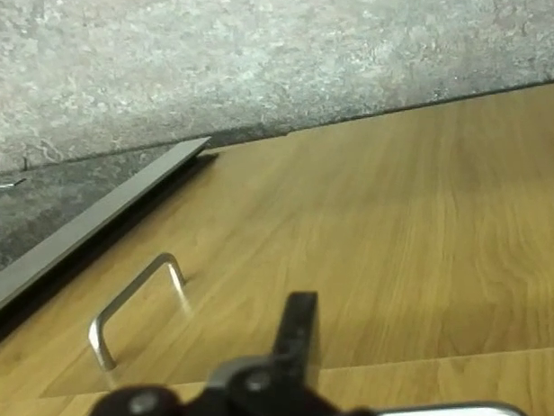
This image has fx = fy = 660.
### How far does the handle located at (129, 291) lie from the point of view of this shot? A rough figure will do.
43 centimetres

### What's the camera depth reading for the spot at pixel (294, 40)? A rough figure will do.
100 centimetres

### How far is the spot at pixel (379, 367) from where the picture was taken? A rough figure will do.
31 centimetres

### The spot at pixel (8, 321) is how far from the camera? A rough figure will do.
51 centimetres

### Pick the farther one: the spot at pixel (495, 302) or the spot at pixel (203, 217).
the spot at pixel (203, 217)

